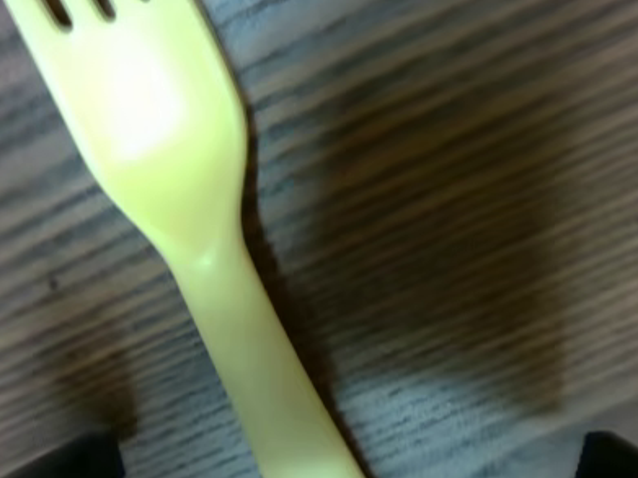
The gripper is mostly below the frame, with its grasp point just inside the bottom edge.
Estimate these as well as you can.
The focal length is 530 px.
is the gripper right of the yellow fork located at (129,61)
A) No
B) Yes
B)
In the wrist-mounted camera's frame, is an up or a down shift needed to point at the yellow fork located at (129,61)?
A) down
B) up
B)
